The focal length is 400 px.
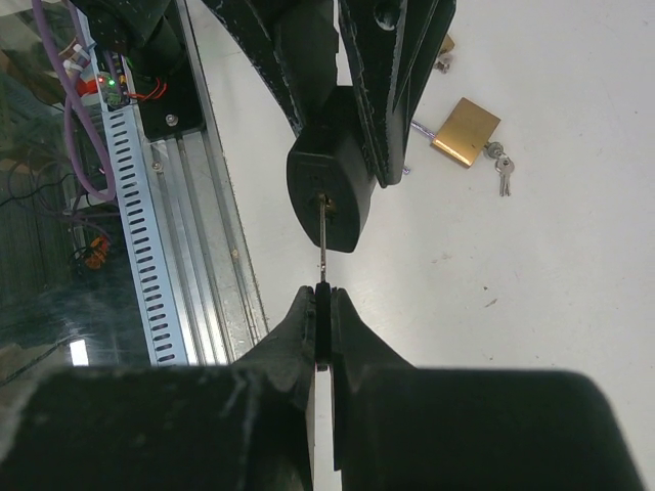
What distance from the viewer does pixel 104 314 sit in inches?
16.72

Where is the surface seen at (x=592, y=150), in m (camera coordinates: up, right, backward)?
(0.110, 0.297, -0.446)

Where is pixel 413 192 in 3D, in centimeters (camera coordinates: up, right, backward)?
(6.1, 9.4, -44.0)

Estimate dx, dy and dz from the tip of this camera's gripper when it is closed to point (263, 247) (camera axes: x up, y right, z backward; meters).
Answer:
(0.019, -0.070, -0.283)

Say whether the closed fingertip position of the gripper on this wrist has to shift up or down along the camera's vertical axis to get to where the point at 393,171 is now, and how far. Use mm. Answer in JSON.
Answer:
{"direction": "up", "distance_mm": 51}

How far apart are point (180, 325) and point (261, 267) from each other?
0.106 m

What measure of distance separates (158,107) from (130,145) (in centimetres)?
5.4

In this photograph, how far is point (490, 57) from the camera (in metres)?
0.467

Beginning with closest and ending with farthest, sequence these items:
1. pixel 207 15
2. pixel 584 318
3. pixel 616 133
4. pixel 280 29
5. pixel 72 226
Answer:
pixel 280 29 → pixel 584 318 → pixel 616 133 → pixel 207 15 → pixel 72 226

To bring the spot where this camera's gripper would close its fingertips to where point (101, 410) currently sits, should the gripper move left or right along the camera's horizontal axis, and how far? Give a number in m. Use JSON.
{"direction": "left", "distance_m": 0.017}

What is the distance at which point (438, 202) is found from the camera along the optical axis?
0.438 m

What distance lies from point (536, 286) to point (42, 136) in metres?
1.012

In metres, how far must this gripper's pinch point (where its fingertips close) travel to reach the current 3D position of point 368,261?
0.283

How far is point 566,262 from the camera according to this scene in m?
0.425

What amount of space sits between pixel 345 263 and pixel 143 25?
0.983 ft

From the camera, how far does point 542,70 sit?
0.463m

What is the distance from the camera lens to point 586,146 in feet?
1.465

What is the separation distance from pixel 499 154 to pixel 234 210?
301mm

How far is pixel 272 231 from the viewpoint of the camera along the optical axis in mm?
436

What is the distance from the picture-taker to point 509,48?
469 millimetres

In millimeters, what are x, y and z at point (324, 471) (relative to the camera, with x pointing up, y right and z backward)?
(-62, -1, -110)

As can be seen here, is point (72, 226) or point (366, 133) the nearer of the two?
point (366, 133)

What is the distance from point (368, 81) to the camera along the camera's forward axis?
0.448 ft

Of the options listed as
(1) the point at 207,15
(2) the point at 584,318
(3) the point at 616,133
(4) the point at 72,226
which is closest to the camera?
(2) the point at 584,318

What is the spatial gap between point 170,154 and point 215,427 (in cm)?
47.4

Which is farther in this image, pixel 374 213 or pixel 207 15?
pixel 207 15

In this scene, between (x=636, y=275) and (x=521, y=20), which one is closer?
(x=636, y=275)
